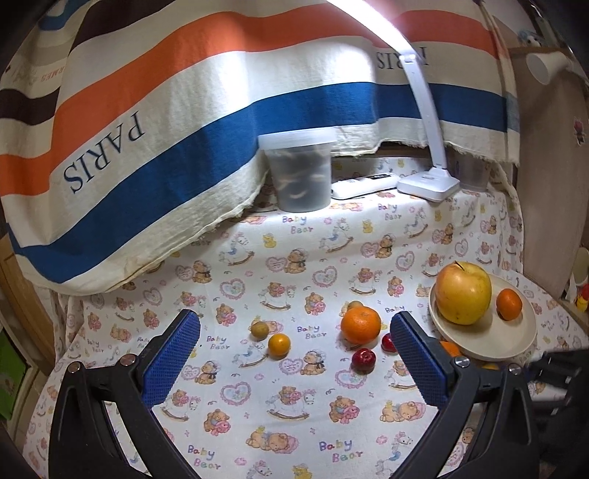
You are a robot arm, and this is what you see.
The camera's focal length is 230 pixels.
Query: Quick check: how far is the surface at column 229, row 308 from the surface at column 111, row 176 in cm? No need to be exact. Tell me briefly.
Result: roughly 24 centimetres
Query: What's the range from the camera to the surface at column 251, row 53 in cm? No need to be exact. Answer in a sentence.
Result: It's 22 centimetres away.
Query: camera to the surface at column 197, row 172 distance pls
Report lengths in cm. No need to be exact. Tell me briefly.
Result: Around 22 centimetres.
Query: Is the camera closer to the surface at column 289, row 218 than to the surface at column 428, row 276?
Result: Yes
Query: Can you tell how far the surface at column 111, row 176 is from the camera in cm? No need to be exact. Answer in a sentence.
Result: The camera is 19 centimetres from the surface at column 111, row 176.
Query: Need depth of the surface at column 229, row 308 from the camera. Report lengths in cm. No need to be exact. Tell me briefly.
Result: About 31 centimetres from the camera.
